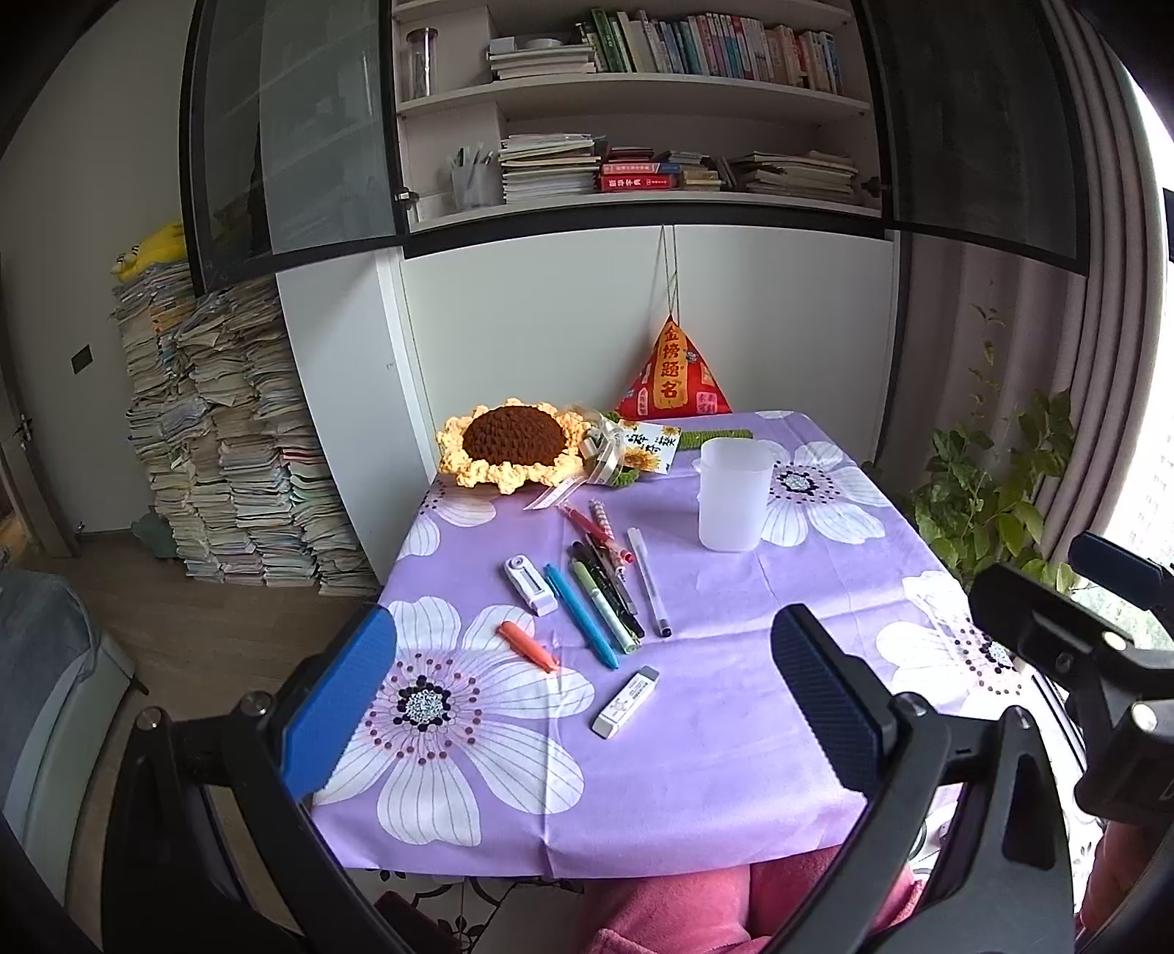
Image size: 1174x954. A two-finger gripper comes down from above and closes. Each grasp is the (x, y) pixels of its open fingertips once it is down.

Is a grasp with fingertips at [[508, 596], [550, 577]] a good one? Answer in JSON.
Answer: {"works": true}

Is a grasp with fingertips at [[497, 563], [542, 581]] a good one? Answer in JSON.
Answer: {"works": false, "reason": "finger_hits_object"}

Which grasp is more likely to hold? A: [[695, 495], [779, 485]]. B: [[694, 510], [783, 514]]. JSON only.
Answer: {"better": "A", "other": "slips"}

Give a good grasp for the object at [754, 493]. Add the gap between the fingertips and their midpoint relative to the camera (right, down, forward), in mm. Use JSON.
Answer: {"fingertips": [[690, 480], [779, 484]], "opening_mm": 90, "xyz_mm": [141, 2, 423]}

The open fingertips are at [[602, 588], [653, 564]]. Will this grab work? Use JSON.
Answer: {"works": false, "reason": "slips"}

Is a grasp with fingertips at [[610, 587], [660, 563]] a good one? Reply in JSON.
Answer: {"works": false, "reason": "misses"}

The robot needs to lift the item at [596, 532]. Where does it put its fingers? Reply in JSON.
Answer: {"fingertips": [[579, 561], [637, 542]]}

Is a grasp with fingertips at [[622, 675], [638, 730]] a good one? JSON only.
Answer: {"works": false, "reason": "slips"}

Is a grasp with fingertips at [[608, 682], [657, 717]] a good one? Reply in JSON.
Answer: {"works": true}

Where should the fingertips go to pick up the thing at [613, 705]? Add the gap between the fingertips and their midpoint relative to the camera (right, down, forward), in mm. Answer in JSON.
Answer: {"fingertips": [[610, 689], [651, 714]], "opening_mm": 38, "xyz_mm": [29, 162, 300]}

